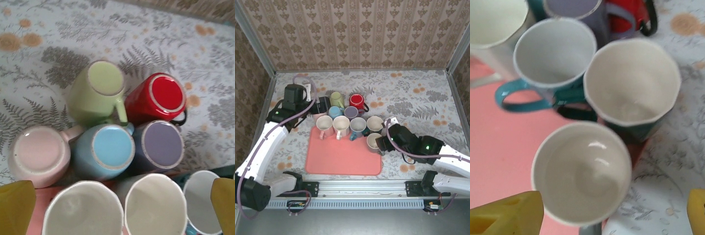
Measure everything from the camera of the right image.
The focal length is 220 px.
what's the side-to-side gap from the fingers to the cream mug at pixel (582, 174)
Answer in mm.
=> 37 mm left.
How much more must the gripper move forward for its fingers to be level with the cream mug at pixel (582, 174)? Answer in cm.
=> ~14.1 cm.
